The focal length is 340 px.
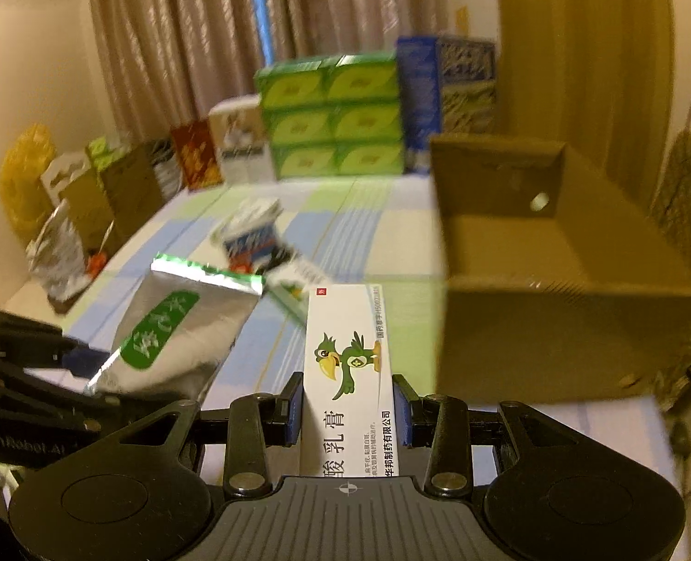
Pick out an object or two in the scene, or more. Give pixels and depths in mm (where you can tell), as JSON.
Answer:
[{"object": "white ointment box", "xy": [348, 358], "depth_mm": 133}, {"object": "pouch", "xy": [178, 335]}, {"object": "open cardboard box", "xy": [555, 275]}]

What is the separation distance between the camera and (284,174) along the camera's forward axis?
2.260ft

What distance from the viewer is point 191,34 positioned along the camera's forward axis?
3.968ft

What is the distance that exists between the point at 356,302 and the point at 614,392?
0.26m

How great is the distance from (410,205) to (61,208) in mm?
1150

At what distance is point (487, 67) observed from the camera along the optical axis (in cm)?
55.8

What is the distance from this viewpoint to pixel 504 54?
21.81 inches

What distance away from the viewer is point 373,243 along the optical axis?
18.58 inches

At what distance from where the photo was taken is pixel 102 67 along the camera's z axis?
51.21 inches

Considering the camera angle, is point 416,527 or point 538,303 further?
point 538,303

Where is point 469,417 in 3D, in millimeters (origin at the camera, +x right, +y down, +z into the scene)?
(34, 38, 86)

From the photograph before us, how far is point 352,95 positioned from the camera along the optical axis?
554 mm

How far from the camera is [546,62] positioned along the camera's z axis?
0.54 m

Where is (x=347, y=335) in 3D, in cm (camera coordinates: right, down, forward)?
(0.1, 2.2, 14.0)

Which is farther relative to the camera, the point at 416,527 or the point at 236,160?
the point at 236,160

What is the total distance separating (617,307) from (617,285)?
1.6 cm

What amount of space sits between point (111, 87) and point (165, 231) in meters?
1.60

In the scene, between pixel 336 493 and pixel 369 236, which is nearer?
pixel 336 493
